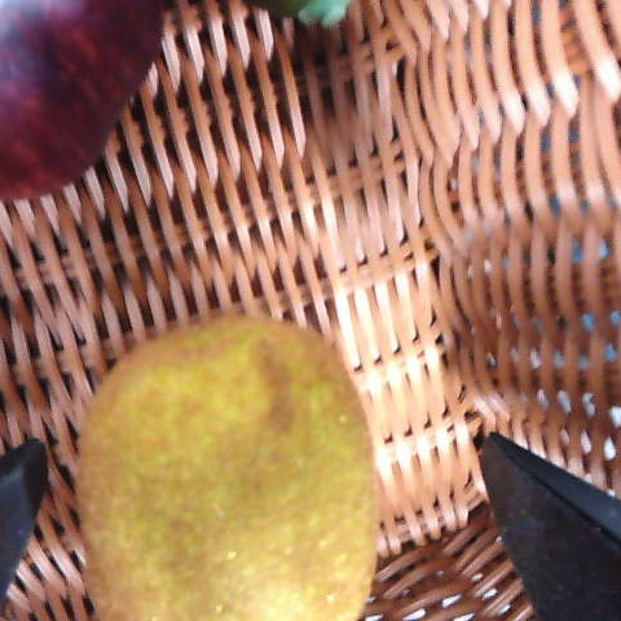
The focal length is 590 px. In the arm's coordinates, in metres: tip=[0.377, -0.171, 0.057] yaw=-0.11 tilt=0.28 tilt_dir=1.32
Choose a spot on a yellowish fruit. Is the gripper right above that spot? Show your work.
Yellowish fruit: at (229, 476)
Going straight down, the gripper lands at: (271, 452)
Gap right in the picture ~ -0.009 m
Gap up in the picture ~ 0.004 m
Picture right, in the arm's axes = (cos(yaw), sin(yaw)) = (cos(-0.11), sin(-0.11)) = (0.994, -0.110)
Picture up, in the arm's axes = (-sin(yaw), cos(yaw)) = (0.110, 0.994)
Move = gap right * picture right + gap up * picture up = -0.009 * (0.994, -0.110) + 0.004 * (0.110, 0.994) = (-0.009, 0.005) m
Target = tip + move = (0.377, -0.171) + (-0.009, 0.005) = (0.368, -0.166) m
Distance to move = sqrt((-0.009)**2 + 0.005**2) = 0.010 m
Lined up (within 0.02 m)? 0.010 < 0.02, so yes
